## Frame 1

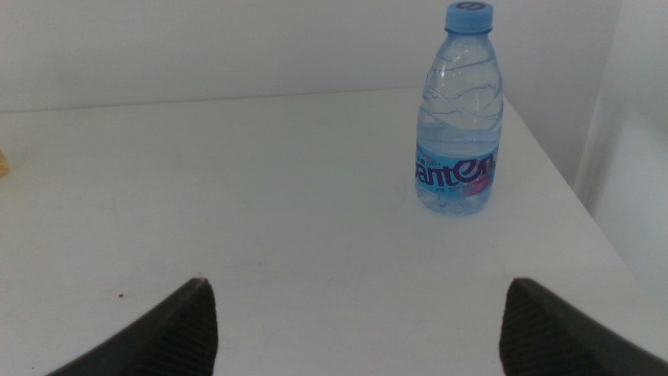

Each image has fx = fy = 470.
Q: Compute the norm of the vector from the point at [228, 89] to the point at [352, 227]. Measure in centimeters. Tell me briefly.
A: Close to 32.6 cm.
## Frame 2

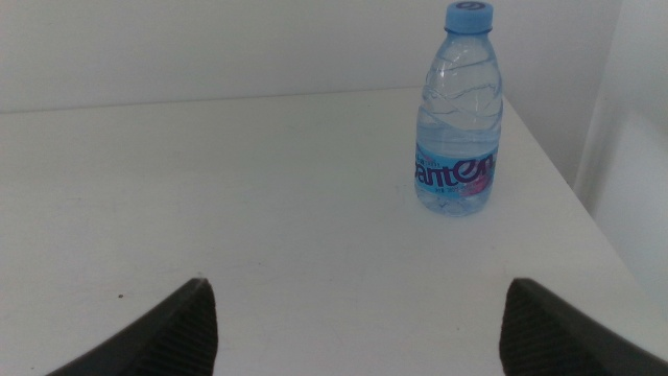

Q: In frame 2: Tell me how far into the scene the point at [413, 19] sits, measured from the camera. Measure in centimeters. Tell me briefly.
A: Around 58.7 cm.
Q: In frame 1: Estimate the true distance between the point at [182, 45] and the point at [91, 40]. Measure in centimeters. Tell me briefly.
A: Looks like 11.1 cm.
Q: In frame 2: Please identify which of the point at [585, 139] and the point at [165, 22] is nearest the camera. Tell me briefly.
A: It's the point at [165, 22].
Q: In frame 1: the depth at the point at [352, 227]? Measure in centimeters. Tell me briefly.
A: Roughly 40.0 cm from the viewpoint.
